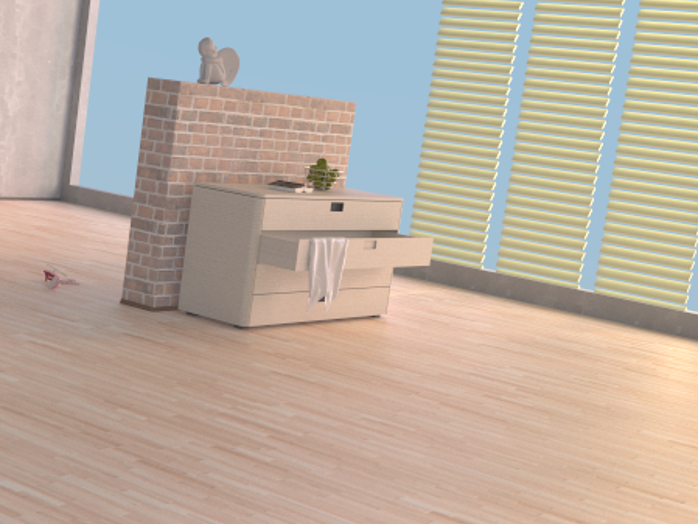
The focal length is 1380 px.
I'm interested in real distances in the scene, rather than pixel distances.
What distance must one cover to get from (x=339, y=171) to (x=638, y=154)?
209cm

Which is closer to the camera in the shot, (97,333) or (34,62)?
(97,333)

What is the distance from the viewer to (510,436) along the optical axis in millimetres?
4839

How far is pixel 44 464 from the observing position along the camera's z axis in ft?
12.0

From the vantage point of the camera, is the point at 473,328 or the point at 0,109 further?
the point at 0,109

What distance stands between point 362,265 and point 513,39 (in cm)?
263

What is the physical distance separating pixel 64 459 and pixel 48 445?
13 cm

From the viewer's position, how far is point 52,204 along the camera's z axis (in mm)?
10295

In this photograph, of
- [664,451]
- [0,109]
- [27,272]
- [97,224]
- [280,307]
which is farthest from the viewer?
[0,109]

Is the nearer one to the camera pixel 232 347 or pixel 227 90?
pixel 232 347

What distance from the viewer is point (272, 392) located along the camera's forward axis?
4958 mm

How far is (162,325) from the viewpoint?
5.95 m

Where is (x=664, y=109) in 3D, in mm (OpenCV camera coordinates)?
(1747, -853, 7961)

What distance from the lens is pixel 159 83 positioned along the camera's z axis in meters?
6.21

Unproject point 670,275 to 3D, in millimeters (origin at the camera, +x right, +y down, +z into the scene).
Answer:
(1777, 76, 7960)

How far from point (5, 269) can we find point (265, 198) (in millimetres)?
1613

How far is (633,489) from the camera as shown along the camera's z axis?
4374 mm

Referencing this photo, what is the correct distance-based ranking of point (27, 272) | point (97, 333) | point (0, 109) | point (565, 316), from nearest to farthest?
point (97, 333) < point (27, 272) < point (565, 316) < point (0, 109)

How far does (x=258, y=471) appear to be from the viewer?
12.8ft

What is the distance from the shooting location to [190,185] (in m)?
6.32

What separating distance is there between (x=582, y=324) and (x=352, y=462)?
12.8ft

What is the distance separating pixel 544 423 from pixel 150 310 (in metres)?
2.01

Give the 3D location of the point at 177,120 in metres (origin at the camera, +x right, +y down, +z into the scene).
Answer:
(-0.77, -0.64, 6.17)
